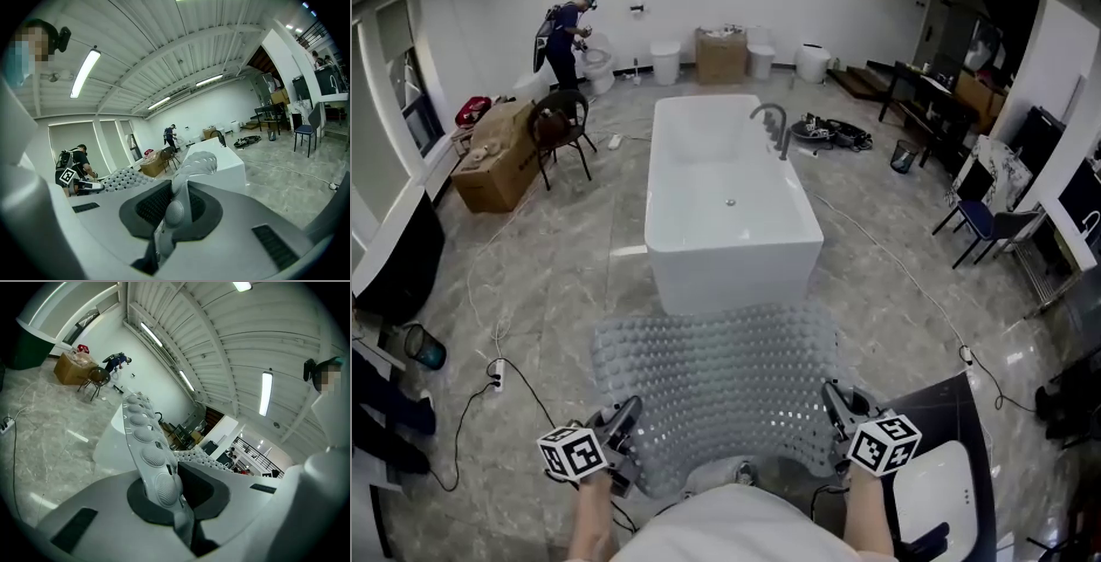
(1) Of the bathtub at (x=221, y=161) and pixel (x=133, y=149), which has the smaller depth?
Solution: The bathtub at (x=221, y=161)
(2) Tell me how far into the scene pixel (x=114, y=162) sits, measured from the camera. Measure in metres.
Solution: Roughly 2.65 meters
(3) Work out which of pixel (x=125, y=103) and pixel (x=101, y=173) is closer to the camera.
Solution: Pixel (x=101, y=173)
(4) Check: pixel (x=157, y=124) nearer than 10 meters to camera?
Solution: Yes
(5) Quick sanity check: pixel (x=202, y=91) more than 7 meters out from the camera?
Solution: No
